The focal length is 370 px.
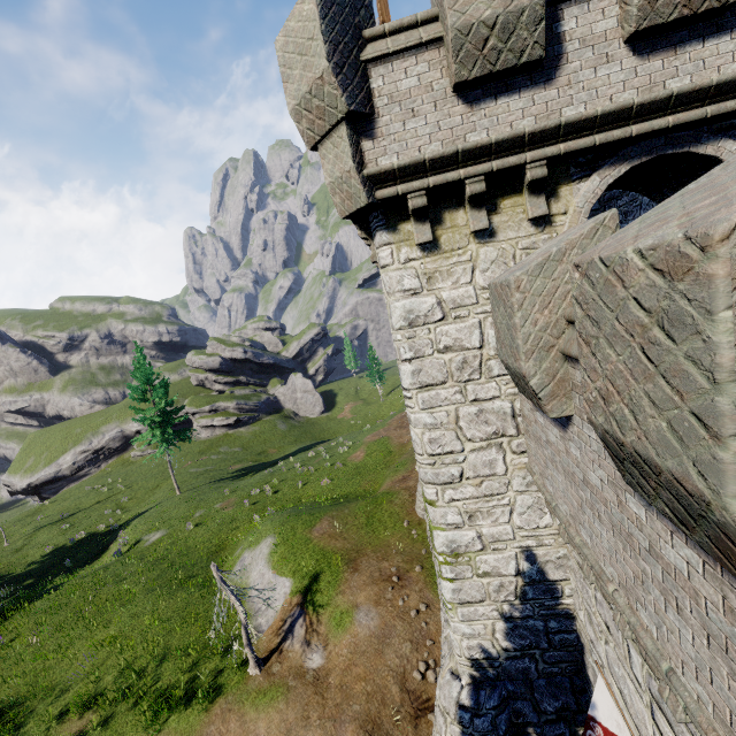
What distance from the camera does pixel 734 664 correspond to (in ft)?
8.09

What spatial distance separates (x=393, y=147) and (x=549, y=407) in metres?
4.87

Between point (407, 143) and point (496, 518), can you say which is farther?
point (496, 518)

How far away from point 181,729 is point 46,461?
5966 cm

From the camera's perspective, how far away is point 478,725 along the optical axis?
25.8 feet

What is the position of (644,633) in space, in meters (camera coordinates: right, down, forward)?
(2.71, 2.60, 3.61)

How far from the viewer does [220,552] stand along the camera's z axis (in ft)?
77.6

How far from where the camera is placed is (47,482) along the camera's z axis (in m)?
54.9

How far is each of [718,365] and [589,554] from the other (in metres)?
4.30

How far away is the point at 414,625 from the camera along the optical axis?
520 inches

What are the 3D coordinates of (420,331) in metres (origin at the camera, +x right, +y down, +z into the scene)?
(1.02, -0.70, 7.16)

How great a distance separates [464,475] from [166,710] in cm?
1463

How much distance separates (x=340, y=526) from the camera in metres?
19.2

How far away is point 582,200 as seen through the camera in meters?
6.36

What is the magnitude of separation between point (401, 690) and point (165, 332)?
274ft

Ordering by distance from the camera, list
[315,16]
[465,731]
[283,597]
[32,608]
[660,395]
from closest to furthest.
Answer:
[660,395] → [315,16] → [465,731] → [283,597] → [32,608]

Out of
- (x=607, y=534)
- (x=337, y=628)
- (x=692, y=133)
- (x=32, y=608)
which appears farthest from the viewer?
(x=32, y=608)

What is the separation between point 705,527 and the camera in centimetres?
190

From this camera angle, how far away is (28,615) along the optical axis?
1991 centimetres

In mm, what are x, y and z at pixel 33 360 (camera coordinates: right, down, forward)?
(-62639, -1402, 69000)

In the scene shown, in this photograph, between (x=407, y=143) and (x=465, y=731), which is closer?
(x=407, y=143)

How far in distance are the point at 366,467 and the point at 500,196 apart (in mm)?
25482
